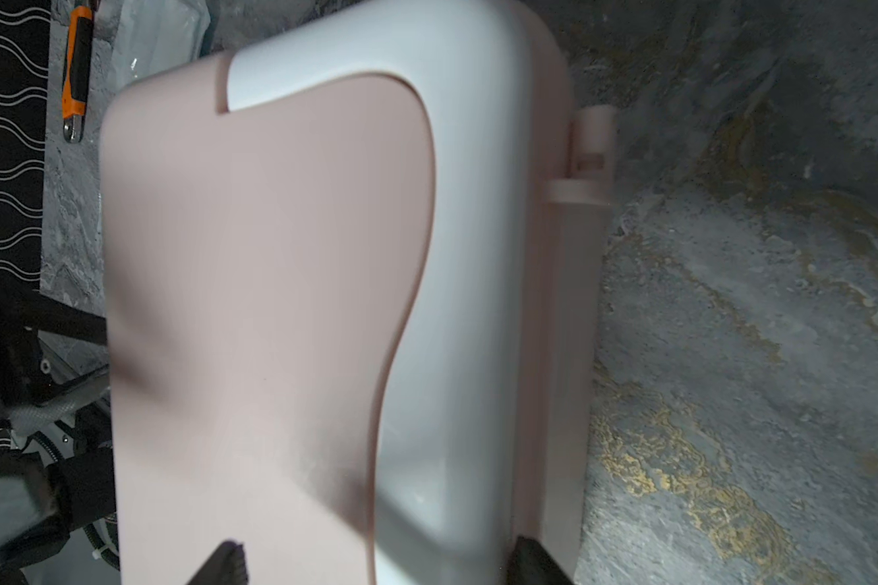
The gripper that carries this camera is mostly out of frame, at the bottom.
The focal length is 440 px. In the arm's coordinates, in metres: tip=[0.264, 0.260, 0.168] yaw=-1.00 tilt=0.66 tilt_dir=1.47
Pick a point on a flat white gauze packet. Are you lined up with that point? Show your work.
Flat white gauze packet: at (161, 20)
Spot straight below the gripper: (391, 562)
Gap right in the picture ≈ -0.304 m
Gap up in the picture ≈ 0.254 m
Picture right, in the arm's axes = (cos(yaw), sin(yaw)) = (cos(-1.00), sin(-1.00)) = (0.540, -0.841)
Picture up, in the arm's axes = (-sin(yaw), cos(yaw)) = (0.841, 0.540)
Move = gap right × picture right + gap up × picture up = -0.304 × (0.540, -0.841) + 0.254 × (0.841, 0.540) = (0.049, 0.393) m
Goal = tip + move = (0.264, 0.260) + (0.049, 0.393) = (0.313, 0.653) m
Distance to move = √(0.049² + 0.393²) = 0.396 m
Lined up (within 0.02 m)? 0.396 ≥ 0.02, so no
